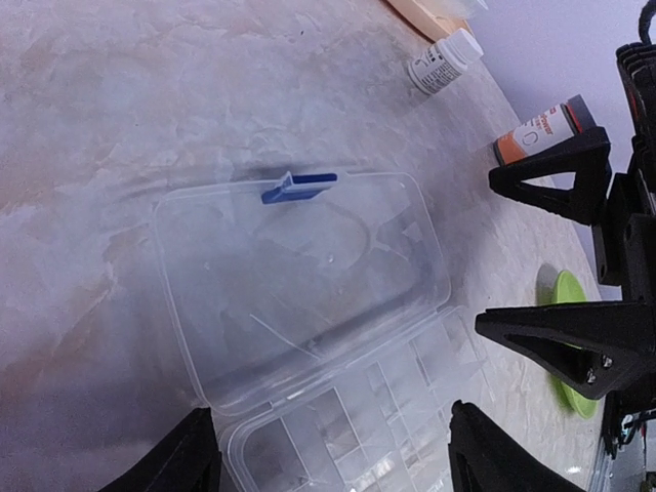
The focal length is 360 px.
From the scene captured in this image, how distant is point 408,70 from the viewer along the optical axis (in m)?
0.275

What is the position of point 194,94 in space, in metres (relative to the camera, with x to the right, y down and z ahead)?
(-0.057, -0.064, 0.136)

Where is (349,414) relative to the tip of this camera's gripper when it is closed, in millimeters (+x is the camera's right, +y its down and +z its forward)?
(6, 14, 35)

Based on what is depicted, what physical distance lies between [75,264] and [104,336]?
0.90 inches

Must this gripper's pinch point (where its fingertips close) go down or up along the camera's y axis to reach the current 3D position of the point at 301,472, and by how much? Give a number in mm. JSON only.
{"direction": "down", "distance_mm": 27}

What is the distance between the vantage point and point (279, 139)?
15.7 centimetres

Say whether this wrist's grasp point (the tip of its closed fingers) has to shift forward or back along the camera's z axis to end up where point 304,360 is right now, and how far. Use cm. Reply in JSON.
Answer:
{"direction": "forward", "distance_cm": 3.2}

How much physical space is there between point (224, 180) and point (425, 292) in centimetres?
11.4

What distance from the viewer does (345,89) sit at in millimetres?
205

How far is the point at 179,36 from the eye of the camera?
0.141m

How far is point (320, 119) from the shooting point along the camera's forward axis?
180mm

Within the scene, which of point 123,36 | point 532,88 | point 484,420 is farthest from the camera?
point 532,88

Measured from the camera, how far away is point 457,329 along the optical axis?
0.190 metres

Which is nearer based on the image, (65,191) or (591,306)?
(65,191)

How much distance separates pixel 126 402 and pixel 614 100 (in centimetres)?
67.9

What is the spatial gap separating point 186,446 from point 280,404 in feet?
0.150

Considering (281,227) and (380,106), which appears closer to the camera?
(281,227)

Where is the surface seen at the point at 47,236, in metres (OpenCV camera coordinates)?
(-0.084, -0.003, 0.085)

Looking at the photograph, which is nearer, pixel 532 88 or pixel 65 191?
pixel 65 191

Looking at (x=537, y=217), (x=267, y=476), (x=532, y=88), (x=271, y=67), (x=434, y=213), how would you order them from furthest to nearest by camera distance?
(x=532, y=88)
(x=537, y=217)
(x=434, y=213)
(x=271, y=67)
(x=267, y=476)

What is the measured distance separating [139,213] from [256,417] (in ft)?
0.252

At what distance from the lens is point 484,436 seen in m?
0.072

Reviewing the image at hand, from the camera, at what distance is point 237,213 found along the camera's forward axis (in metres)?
0.131

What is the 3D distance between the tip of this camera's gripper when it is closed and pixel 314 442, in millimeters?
30

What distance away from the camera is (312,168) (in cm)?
16.3

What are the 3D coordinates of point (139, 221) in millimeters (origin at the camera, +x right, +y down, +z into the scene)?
(-61, -8, 106)

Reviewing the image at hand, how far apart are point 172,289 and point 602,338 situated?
156 millimetres
